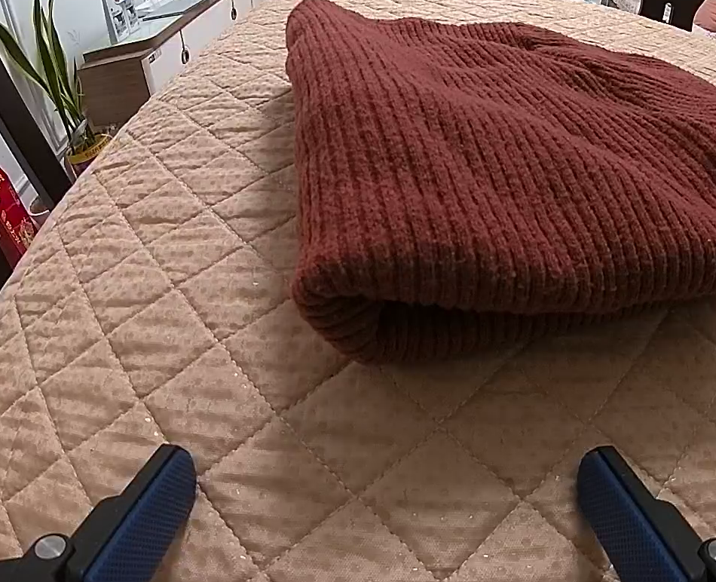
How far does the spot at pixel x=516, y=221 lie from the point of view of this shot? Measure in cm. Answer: 9.6cm
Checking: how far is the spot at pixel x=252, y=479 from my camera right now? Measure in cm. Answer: 10.4cm
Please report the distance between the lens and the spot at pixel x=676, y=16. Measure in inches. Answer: 19.2in
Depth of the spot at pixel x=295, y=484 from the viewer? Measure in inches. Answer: 4.1in
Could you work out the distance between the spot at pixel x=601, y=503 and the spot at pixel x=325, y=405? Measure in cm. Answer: 7.2cm
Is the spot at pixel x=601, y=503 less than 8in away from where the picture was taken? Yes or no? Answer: yes
